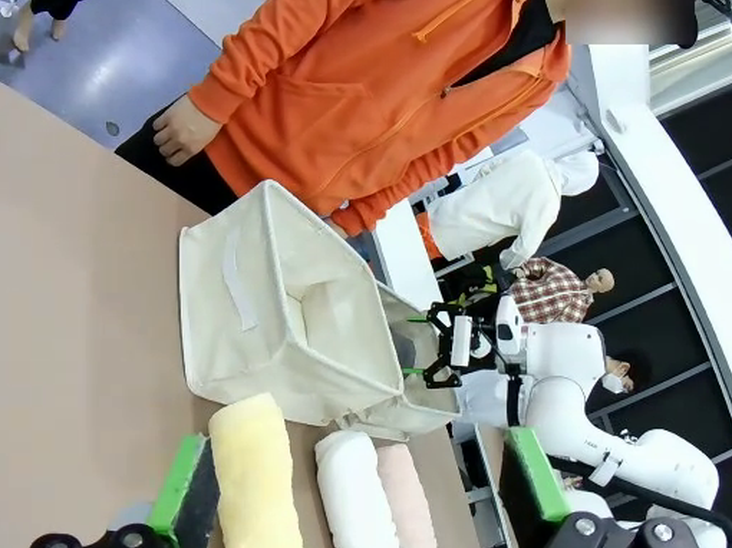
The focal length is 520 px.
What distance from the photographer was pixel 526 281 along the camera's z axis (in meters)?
3.378

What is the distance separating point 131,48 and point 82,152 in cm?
206.8

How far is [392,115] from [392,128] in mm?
29

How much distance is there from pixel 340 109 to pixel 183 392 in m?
0.469

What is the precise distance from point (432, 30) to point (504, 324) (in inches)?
17.49

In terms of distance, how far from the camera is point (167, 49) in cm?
246.0

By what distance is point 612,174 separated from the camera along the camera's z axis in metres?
4.250

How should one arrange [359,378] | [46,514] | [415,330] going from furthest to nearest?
[415,330], [359,378], [46,514]

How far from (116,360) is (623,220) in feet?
15.015

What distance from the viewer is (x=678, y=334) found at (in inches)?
150.15

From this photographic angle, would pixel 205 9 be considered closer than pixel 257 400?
No

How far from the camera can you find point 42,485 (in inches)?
12.14

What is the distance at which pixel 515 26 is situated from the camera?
26.26 inches

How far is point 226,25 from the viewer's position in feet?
9.883

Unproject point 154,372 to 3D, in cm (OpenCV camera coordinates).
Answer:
(-20.8, 9.5, 47.6)

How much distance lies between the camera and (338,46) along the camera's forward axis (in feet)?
2.268

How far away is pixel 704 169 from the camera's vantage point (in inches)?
146.08

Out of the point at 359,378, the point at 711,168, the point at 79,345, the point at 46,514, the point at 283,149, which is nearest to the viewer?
the point at 46,514

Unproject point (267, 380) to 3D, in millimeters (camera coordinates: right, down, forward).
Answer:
(-103, 112, 532)

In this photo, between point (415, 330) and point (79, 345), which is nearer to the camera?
point (79, 345)

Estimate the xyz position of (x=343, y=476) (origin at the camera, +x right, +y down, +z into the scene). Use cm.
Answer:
(-2.7, 25.3, 61.5)

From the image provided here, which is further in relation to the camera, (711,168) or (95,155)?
(711,168)

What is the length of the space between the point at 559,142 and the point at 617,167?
0.836 m
